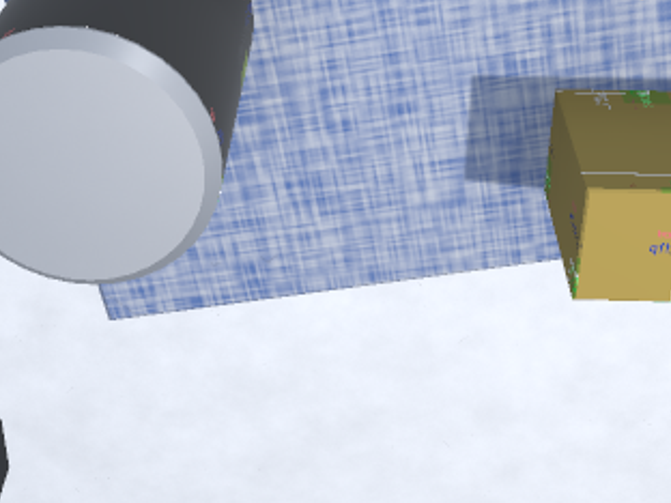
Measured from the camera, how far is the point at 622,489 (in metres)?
1.43

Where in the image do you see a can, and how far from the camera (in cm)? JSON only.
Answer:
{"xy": [102, 102], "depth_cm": 30.1}

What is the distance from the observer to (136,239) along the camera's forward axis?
1.054ft

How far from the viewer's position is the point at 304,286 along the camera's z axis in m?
0.46

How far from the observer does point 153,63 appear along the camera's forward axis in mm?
298

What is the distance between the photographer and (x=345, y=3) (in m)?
0.40

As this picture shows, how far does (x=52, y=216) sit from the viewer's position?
31.8cm
